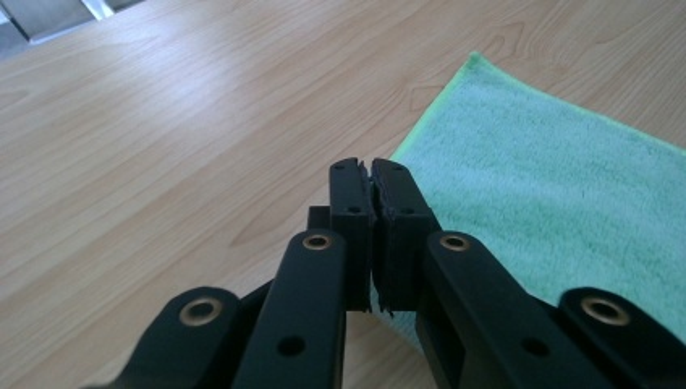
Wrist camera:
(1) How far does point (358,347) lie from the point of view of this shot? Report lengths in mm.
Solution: The camera is 140 mm from point (358,347).
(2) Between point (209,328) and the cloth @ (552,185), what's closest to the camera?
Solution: Looks like point (209,328).
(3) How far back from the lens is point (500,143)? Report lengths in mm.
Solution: Roughly 197 mm from the viewpoint.
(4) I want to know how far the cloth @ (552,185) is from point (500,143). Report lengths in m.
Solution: Roughly 0.035 m in a straight line.
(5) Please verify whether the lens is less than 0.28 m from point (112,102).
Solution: yes
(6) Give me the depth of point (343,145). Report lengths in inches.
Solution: That's 7.7 in.
